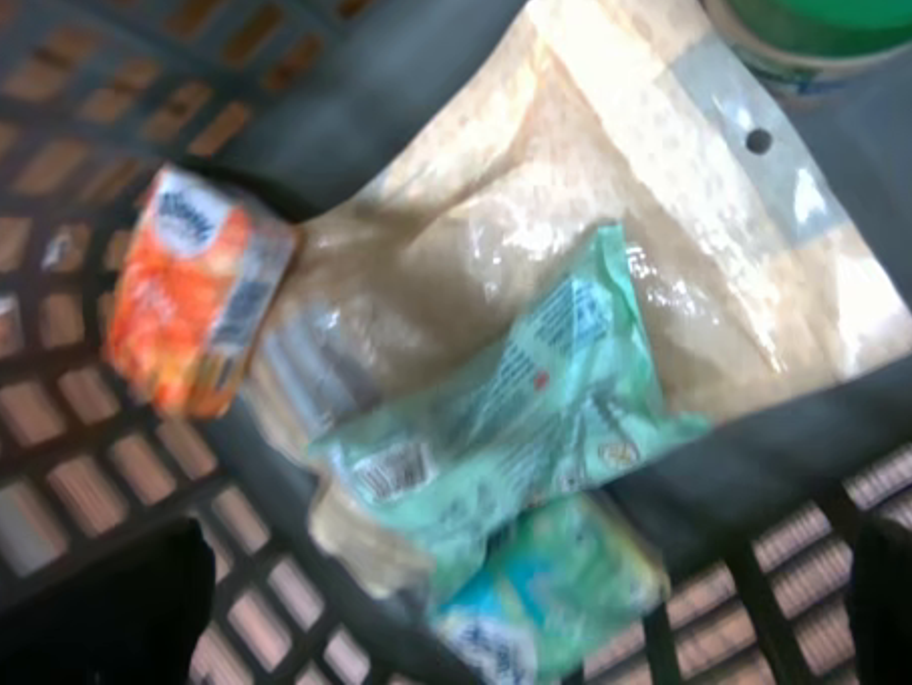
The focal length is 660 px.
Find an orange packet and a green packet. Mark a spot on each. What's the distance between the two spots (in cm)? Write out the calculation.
Orange packet: pixel (208, 258), depth ~ 21.5 cm
Green packet: pixel (544, 420), depth ~ 20.1 cm
Offset in the image plane ~ 12.1 cm
Depth offset = 21.5 - 20.1 = 1.4 cm
Distance = sqrt(offset in the image plane**2 + depth offset**2) = sqrt(12.1**2 + 1.4**2) = 12.2 cm
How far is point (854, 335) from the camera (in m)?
0.211
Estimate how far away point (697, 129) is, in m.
0.208
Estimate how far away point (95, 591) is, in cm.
7.3
